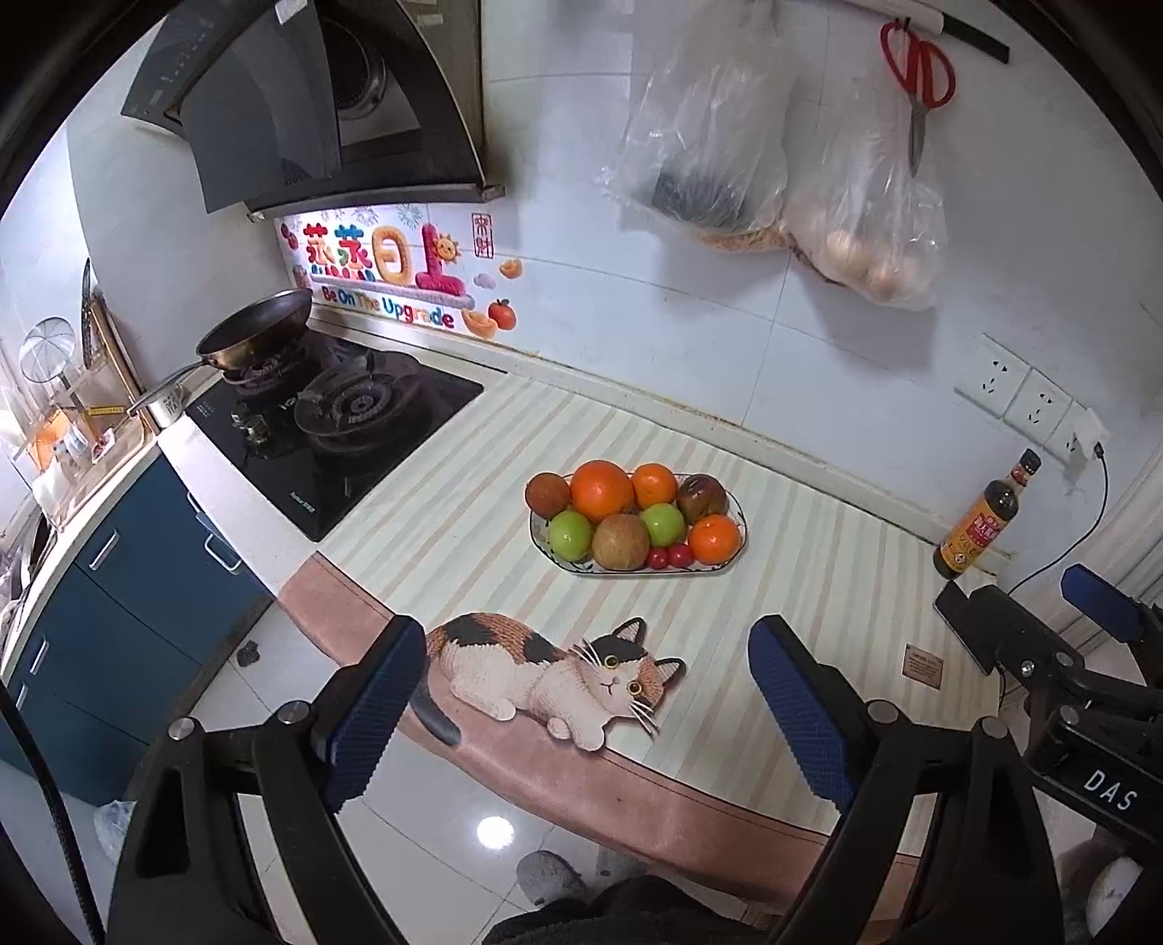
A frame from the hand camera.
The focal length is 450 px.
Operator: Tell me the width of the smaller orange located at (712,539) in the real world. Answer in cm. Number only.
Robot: 6.5
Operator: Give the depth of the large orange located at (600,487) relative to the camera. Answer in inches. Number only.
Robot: 20.8
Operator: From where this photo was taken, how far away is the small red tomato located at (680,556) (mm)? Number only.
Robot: 516
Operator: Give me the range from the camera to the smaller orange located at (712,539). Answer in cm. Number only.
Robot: 50.8
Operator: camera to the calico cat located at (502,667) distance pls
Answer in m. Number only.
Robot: 0.456
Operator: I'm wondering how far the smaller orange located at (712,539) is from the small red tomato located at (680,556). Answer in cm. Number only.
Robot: 4.3
